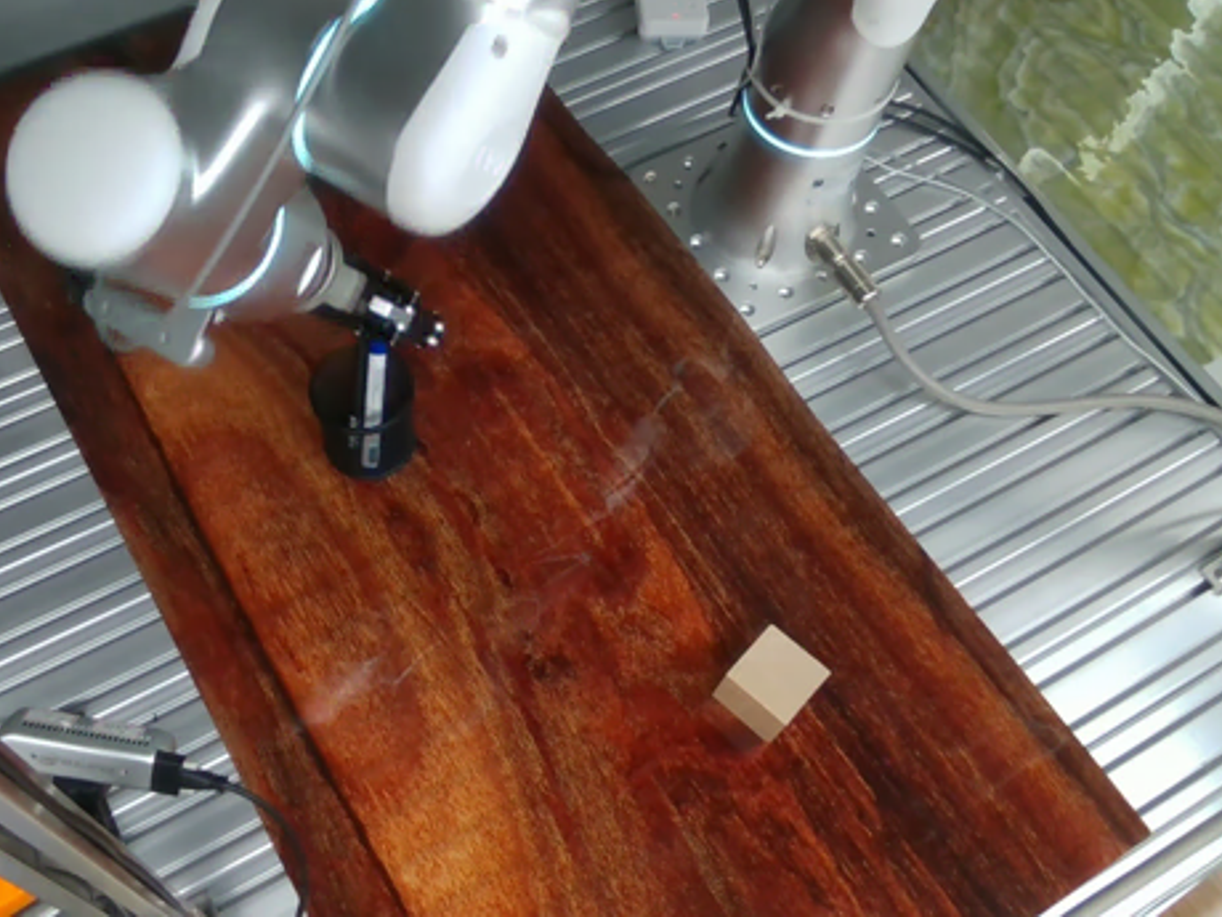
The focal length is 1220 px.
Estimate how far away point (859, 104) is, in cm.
102.6
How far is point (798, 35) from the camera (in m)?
0.990
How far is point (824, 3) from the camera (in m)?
0.951
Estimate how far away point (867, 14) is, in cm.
93.1
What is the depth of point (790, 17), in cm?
99.3
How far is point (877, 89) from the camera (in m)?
1.016
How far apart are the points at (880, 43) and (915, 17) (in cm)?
3.1
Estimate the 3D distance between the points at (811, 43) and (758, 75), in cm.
8.4
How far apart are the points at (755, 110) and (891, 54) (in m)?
0.135
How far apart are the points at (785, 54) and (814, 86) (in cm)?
3.6
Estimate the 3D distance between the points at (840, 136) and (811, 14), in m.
0.126
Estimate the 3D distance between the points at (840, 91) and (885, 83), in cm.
4.1
